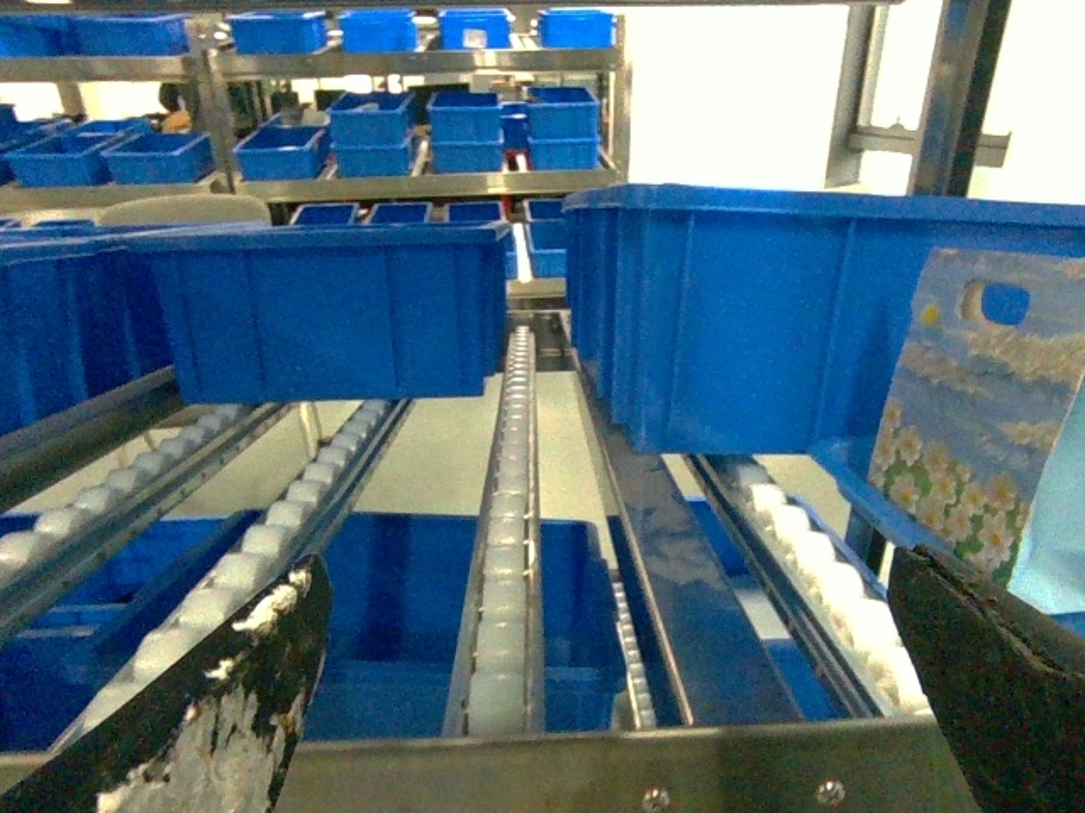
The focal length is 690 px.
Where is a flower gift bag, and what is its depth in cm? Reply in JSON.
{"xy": [980, 432], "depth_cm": 31.5}
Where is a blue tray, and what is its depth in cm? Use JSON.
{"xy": [789, 287], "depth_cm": 42.2}
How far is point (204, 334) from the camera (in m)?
0.66
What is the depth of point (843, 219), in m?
0.41
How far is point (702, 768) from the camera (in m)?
0.21
